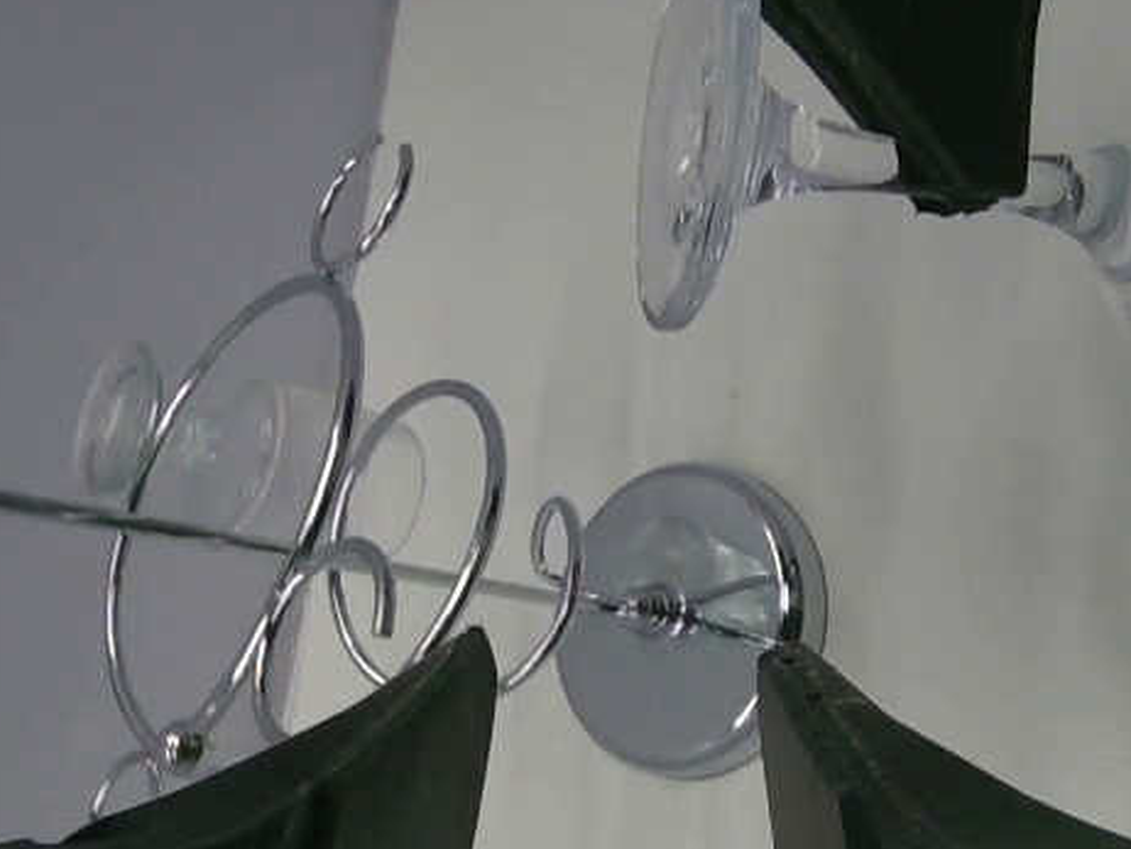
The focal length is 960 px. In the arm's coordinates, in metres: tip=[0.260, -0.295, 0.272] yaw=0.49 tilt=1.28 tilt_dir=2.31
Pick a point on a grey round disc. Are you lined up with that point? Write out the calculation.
Grey round disc: pixel (703, 537)
Spot straight below the gripper: (1100, 767)
Offset right in the image ~ -0.150 m
Offset up in the image ~ 0.110 m
Image right, in the arm's axes = (cos(yaw), sin(yaw)) = (cos(0.49), sin(0.49)) = (0.882, 0.471)
Image up, in the arm's axes = (-sin(yaw), cos(yaw)) = (-0.471, 0.882)
Move = offset right * image right + offset up * image up = -0.150 * (0.882, 0.471) + 0.110 * (-0.471, 0.882) = (-0.184, 0.026) m
Target = tip + move = (0.260, -0.295) + (-0.184, 0.026) = (0.076, -0.269) m
Distance to move = sqrt((-0.184)**2 + 0.026**2) = 0.186 m
Lined up (within 0.02 m)? 0.186 >= 0.02, so no
